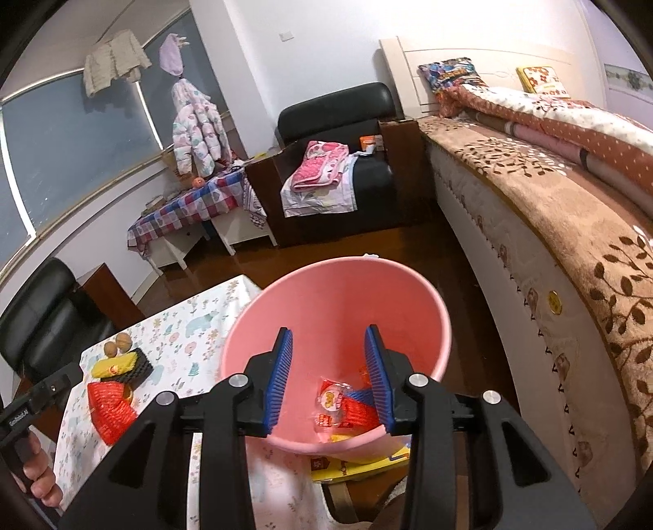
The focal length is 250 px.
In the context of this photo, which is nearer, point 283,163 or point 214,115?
point 283,163

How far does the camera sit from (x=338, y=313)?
13.42 inches

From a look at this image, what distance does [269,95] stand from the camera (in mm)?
1524

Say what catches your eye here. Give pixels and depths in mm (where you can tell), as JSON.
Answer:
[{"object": "bed", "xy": [551, 195]}, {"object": "yellow booklet", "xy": [359, 469], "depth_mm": 285}, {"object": "bucket", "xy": [338, 301], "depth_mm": 331}, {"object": "black armchair", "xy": [375, 182], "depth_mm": 1127}, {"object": "yellow wrapper", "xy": [114, 365]}]

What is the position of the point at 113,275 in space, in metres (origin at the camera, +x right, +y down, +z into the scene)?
(-1.045, 0.034, 0.891)

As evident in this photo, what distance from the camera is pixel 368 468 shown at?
28.3cm

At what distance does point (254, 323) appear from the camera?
282 millimetres

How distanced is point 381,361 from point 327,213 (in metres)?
1.17

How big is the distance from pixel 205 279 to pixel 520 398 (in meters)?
1.74

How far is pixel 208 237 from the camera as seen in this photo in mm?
2116

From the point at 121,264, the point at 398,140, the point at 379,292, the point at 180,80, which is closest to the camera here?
the point at 379,292

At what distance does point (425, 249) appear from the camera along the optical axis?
1.07m

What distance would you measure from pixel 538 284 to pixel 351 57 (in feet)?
5.92

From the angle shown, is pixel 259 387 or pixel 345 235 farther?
pixel 345 235

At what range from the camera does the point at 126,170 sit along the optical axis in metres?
1.54

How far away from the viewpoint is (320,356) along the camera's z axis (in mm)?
366

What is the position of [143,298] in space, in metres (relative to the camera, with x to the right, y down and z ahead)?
(-1.559, 0.253, 1.698)

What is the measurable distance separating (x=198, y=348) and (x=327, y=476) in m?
0.27
